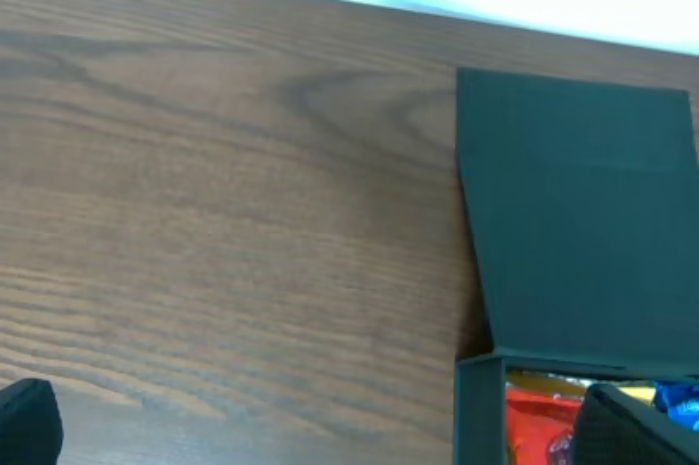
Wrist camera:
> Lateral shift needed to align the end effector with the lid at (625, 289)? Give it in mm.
Right 205 mm
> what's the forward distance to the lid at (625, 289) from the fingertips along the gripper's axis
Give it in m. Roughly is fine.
0.24 m
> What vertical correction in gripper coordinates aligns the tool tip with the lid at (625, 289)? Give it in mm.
Down 134 mm
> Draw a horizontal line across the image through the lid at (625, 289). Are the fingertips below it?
Yes
